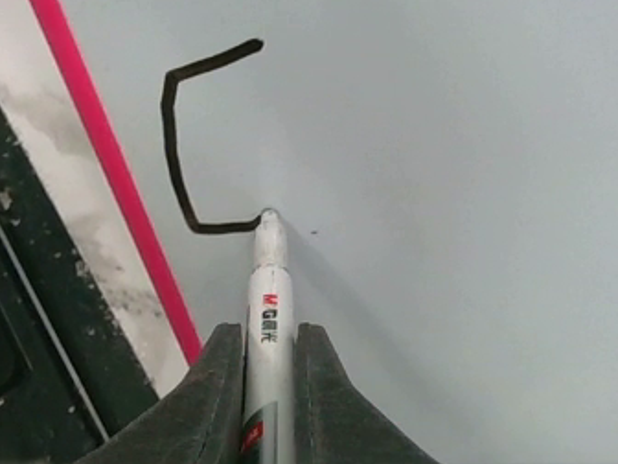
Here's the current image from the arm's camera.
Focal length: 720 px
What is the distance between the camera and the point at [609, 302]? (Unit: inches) Approx. 8.0 in
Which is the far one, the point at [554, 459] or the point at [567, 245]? The point at [554, 459]
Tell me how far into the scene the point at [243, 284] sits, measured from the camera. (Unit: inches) Approx. 7.6 in
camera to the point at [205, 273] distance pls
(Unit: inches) Approx. 7.5 in
